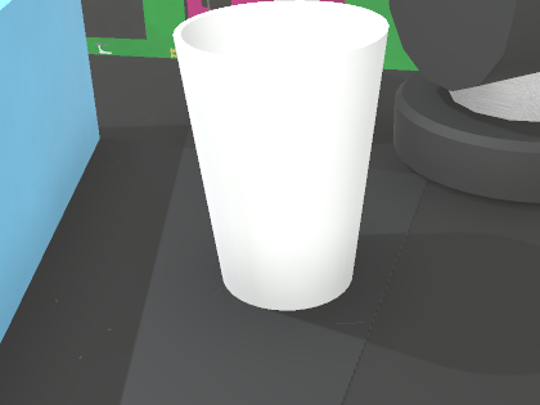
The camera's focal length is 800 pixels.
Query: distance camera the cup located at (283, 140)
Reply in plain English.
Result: About 11.6 inches.
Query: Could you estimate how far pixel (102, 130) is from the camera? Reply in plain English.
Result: That's 20.6 inches.
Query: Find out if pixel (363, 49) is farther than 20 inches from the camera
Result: no
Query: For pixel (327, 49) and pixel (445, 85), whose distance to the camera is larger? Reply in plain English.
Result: Pixel (445, 85) lies farther out.
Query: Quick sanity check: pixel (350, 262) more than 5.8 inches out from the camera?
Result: yes
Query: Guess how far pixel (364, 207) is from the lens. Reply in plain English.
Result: Maybe 16.4 inches.
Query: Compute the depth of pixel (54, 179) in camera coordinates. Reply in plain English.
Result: That's 16.0 inches.
